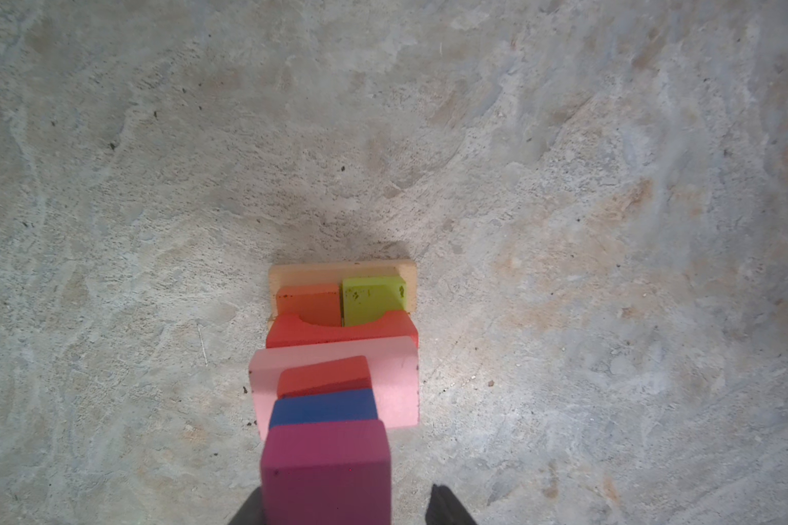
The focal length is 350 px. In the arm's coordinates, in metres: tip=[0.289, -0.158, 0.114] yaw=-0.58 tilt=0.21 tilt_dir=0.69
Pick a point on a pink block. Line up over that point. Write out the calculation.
Pink block: pixel (324, 462)
Going straight down, the gripper lands at: (352, 504)
Error right in the image ~ -0.007 m
Error up in the image ~ 0.022 m
Image right, in the arm's axes = (cos(yaw), sin(yaw)) = (cos(-0.58), sin(-0.58)) = (0.836, -0.548)
Image up, in the arm's axes = (-sin(yaw), cos(yaw)) = (0.548, 0.836)
Move = error right * image right + error up * image up = -0.007 * (0.836, -0.548) + 0.022 * (0.548, 0.836) = (0.006, 0.022) m
Goal = tip + move = (0.289, -0.158) + (0.006, 0.022) = (0.295, -0.136) m
Distance to move = sqrt(0.006**2 + 0.022**2) = 0.023 m
Lined up before the move (within 0.02 m)? 0.023 >= 0.02, so no
